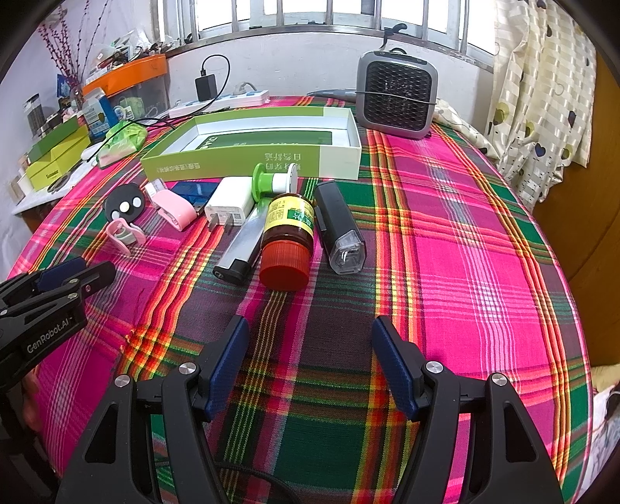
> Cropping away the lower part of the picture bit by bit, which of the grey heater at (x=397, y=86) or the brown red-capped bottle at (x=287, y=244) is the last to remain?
the grey heater
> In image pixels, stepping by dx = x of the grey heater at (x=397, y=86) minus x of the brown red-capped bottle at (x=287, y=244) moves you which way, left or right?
right
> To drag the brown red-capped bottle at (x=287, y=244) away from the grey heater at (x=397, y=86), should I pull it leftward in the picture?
yes
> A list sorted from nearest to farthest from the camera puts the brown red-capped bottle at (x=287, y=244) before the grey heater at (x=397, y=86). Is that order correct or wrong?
correct
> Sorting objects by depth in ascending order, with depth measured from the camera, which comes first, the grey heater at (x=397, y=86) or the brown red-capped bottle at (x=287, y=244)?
the brown red-capped bottle
